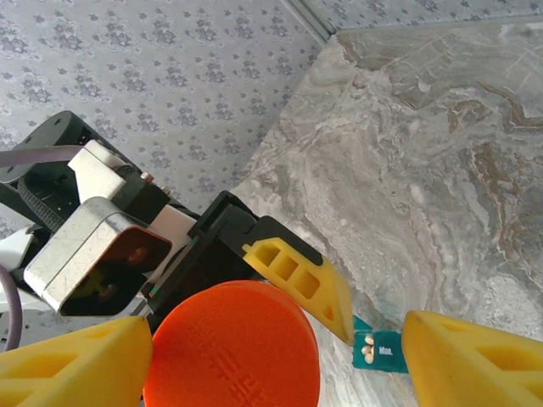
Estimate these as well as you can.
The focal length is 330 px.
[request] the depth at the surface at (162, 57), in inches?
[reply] 26.9in.
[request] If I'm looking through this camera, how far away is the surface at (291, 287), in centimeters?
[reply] 15.3cm.
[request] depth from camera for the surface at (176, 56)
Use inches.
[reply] 27.3in.
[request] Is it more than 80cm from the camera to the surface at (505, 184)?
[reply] No.
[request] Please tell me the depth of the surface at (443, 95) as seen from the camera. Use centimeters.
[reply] 46.1cm.
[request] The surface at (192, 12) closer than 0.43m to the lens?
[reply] No.
